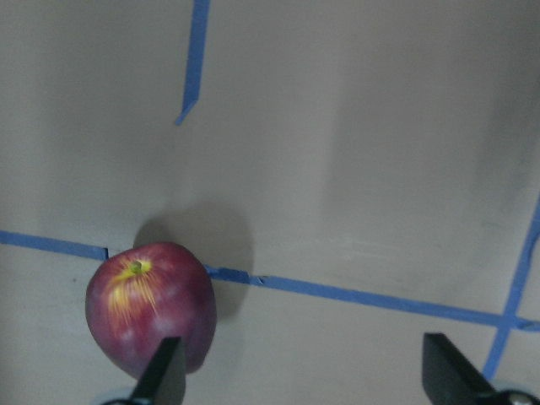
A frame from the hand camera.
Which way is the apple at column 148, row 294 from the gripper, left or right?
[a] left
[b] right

[a]

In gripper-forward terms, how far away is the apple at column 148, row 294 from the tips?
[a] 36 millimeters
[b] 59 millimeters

[b]

